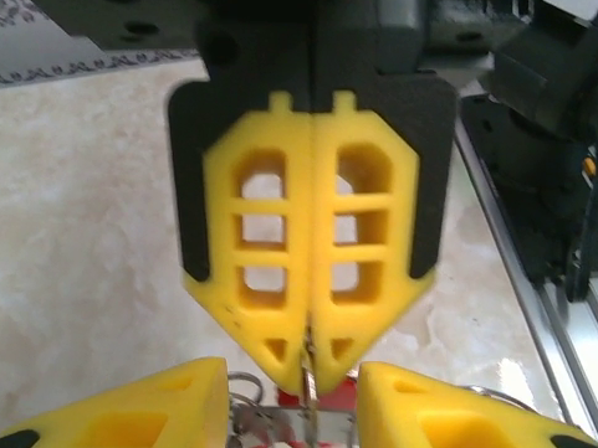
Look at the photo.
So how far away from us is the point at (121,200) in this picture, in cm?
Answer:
It's about 44.3 cm away.
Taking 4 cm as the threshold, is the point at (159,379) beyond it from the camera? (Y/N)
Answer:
Y.
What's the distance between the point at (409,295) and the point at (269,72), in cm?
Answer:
5.2 cm
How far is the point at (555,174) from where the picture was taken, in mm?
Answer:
Somewhere near 360 mm.
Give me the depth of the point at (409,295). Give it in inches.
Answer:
That's 4.0 in.
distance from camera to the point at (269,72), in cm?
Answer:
Somewhere near 8.6 cm.
